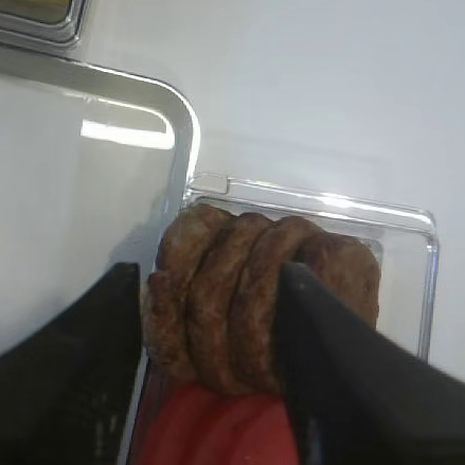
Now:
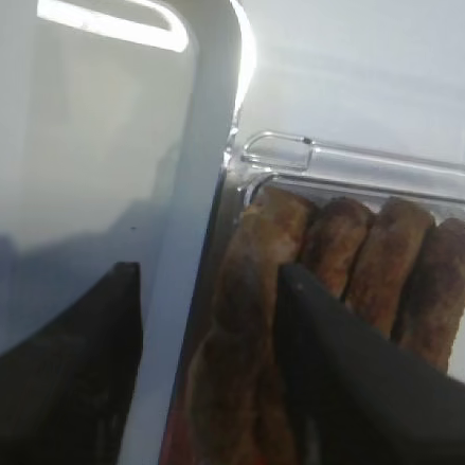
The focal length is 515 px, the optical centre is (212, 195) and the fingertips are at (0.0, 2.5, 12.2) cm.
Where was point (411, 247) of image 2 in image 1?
[289, 238]
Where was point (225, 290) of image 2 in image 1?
[161, 246]
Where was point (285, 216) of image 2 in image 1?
[204, 214]
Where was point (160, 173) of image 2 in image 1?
[153, 208]
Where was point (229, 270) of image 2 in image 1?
[163, 238]
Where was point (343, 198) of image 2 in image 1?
[253, 212]
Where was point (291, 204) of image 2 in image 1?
[211, 209]
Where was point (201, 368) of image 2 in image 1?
[146, 289]
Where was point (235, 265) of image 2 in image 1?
[167, 236]
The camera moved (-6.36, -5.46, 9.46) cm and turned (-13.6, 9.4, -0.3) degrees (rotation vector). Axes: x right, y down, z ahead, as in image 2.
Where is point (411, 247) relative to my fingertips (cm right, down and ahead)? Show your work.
Same point in image 1: (289, 238)
Lens distortion: small
Corrected for the turn = (289, 238) rotated by (13.6, -9.4, 0.3) degrees = (204, 115)
Disparity in x = 204 - 411 = -207 px
Pixels from centre = 204 - 212 = -8 px
Depth = (focal length * move right - pixels from centre * move ahead) / disparity = (515 * (-6.36) - (-8) * 9.46) / (-207) = (-3275.4 - (-75.68)) / (-207) = -3199.72 / (-207) = 15.5 cm
Right of the camera = (x - centre x) * depth / focal length = (411 - 212) * 15.5 / 515 = 6.0 cm
Down from the camera = (y - centre y) * depth / focal length = (247 - 195) * 15.5 / 515 = 1.6 cm
From the fingertips = (right, down, depth) - fingertips = (6.0, 1.6, 15.5) - (0.0, 2.5, 12.2) = (6.0, -0.9, 3.3) cm
Between the fingers? no
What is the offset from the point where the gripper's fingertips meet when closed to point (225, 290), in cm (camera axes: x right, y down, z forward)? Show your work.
Same point in image 1: (161, 246)
Lens distortion: small
Corrected for the turn = (161, 246) rotated by (13.6, -9.4, 0.3) degrees = (73, 122)
Disparity in y = 122 - 290 = -168 px
Pixels from centre = 122 - 195 = -73 px
Depth = (focal length * move down - pixels from centre * move ahead) / disparity = (515 * (-5.46) - (-73) * 9.46) / (-168) = (-2811.9 - (-690.58)) / (-168) = -2121.32 / (-168) = 12.6 cm
Right of the camera = (x - centre x) * depth / focal length = (225 - 212) * 12.6 / 515 = 0.3 cm
Down from the camera = (y - centre y) * depth / focal length = (290 - 195) * 12.6 / 515 = 2.3 cm
From the fingertips = (right, down, depth) - fingertips = (0.3, 2.3, 12.6) - (0.0, 2.5, 12.2) = (0.3, -0.2, 0.4) cm
Between the fingers? yes
